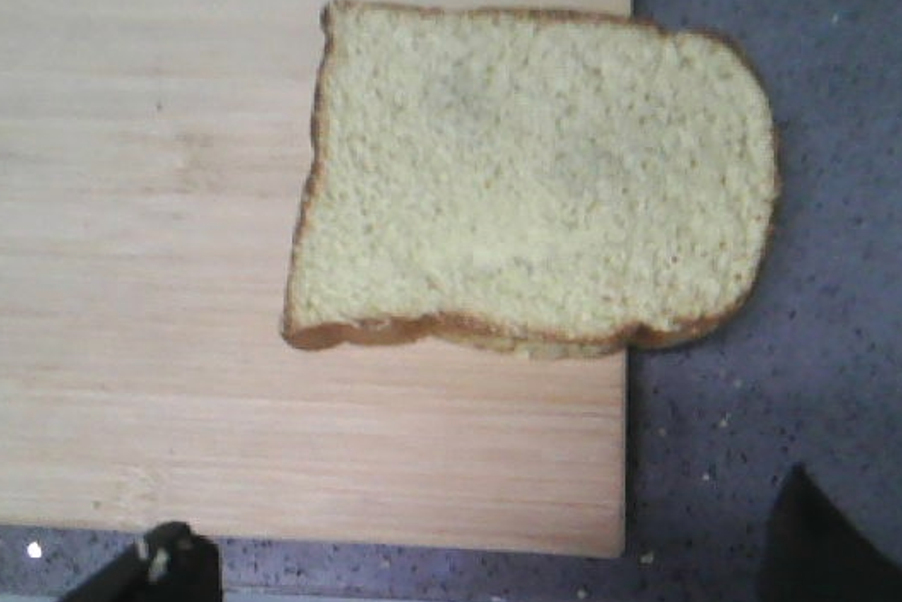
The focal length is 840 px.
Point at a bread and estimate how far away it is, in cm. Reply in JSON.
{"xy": [538, 182], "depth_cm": 25.1}
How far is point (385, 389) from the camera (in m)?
0.26
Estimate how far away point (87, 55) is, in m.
0.29
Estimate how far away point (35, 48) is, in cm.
29.5
